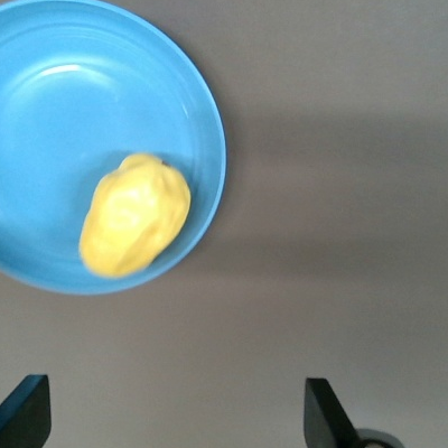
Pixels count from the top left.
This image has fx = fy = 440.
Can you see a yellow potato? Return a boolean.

True

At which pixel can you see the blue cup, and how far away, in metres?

I don't see any blue cup in this image.

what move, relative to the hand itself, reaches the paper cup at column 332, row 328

I don't see any paper cup in this image.

